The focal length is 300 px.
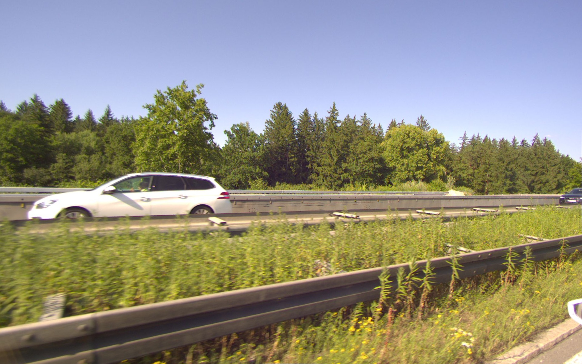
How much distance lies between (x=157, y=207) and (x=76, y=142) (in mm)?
84013

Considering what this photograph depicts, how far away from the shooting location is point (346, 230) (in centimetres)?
355

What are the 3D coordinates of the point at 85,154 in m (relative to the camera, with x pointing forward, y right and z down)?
(64.54, -45.05, -6.17)

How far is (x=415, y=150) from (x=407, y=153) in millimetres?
1893

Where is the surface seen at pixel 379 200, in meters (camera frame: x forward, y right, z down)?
(15.06, 4.33, 0.77)

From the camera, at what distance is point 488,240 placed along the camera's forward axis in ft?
12.8

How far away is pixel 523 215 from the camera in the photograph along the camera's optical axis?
19.6ft

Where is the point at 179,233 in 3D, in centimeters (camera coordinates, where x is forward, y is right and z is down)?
(257, -98, 41)

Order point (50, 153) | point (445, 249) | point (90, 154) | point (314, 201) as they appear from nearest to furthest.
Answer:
point (445, 249), point (314, 201), point (50, 153), point (90, 154)

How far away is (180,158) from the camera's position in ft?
64.2

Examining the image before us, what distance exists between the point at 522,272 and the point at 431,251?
1551 millimetres

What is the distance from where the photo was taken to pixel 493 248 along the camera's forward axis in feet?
11.9

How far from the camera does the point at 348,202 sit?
14082 millimetres

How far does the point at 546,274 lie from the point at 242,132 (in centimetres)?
7105

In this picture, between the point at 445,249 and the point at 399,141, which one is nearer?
the point at 445,249

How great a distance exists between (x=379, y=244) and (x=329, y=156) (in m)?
73.5

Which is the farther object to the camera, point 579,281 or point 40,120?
point 40,120

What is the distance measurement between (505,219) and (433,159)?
7188 cm

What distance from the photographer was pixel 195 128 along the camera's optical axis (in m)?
17.7

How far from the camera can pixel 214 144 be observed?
2042cm

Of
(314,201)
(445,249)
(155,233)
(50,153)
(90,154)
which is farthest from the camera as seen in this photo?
(90,154)

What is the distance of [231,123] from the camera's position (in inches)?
2853

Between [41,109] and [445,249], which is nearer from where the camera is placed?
[445,249]
